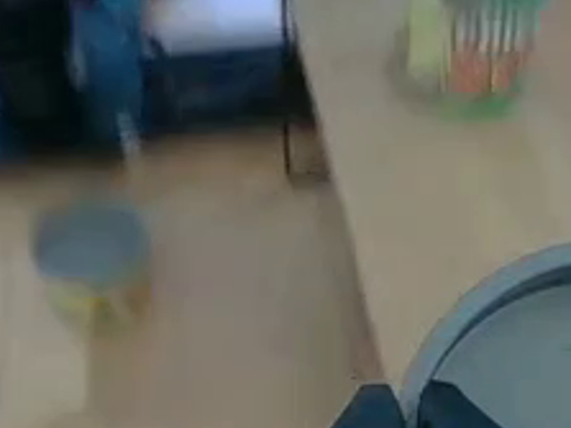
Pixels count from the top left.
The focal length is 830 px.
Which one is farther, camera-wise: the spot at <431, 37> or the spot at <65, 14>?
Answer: the spot at <65, 14>
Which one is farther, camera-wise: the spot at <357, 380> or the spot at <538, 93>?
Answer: the spot at <357, 380>
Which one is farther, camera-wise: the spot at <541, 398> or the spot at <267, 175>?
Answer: the spot at <267, 175>
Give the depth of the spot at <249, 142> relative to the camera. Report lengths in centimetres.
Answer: approximately 56 centimetres
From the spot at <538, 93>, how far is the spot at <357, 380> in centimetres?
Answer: approximately 18 centimetres
